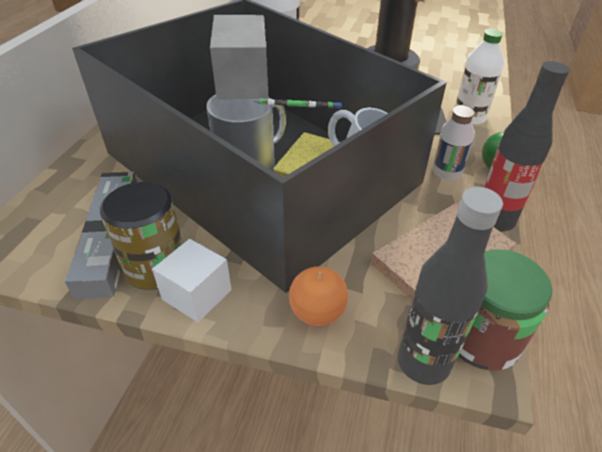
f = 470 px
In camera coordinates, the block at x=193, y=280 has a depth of 514 mm.
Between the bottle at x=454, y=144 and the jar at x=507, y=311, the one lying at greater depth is the bottle.
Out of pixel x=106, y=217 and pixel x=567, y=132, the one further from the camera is pixel x=567, y=132.
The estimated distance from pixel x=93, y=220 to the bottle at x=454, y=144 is 506 mm.
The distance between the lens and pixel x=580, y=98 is 2168 mm.
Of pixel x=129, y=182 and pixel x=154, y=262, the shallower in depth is pixel x=154, y=262.
